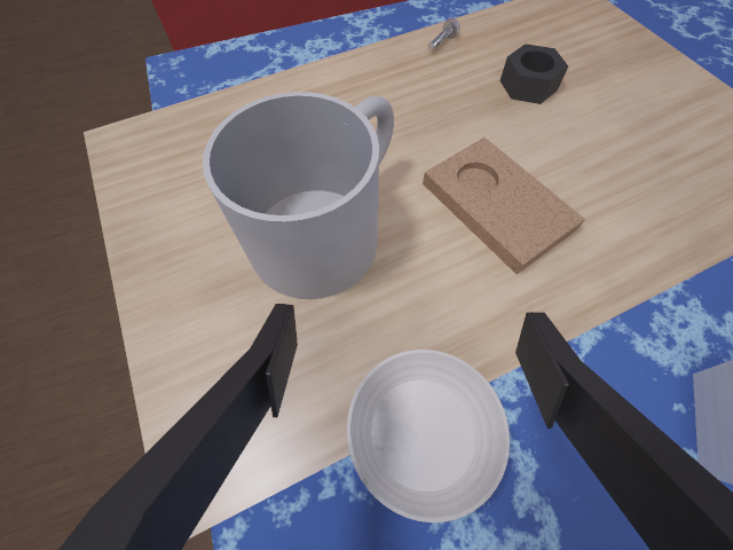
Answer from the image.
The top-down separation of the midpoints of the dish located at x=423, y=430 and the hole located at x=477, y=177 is 6.2 inches.
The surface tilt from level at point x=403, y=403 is 0°.
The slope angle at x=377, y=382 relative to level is 61°.
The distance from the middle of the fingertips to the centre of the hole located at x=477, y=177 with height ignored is 5.7 inches.
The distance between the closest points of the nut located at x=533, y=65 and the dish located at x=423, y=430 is 8.6 inches.
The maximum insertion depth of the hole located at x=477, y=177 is 0.2 inches.
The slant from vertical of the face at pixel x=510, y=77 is 0°.
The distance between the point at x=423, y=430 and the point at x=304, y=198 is 6.1 inches.
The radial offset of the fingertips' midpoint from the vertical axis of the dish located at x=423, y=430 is 0.9 inches.
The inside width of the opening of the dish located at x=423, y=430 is 2.7 inches.
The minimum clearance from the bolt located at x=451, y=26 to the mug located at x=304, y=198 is 5.2 inches.
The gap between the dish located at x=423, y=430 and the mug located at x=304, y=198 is 2.0 inches.
